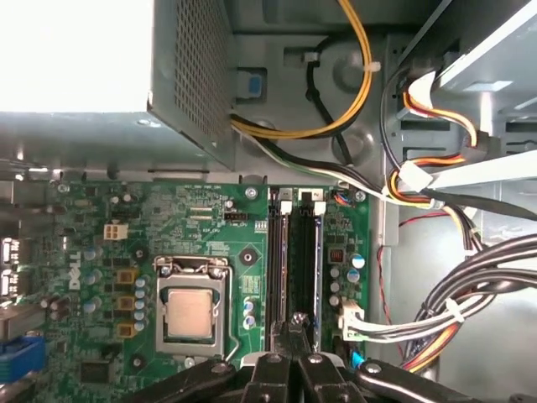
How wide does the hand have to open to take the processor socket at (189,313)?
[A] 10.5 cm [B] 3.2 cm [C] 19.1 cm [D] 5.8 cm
B
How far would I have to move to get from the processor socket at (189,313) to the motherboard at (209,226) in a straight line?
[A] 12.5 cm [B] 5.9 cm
B
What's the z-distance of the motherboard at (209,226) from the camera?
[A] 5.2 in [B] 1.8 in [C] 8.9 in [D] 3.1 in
C
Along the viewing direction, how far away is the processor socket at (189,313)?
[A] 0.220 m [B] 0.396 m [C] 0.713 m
A
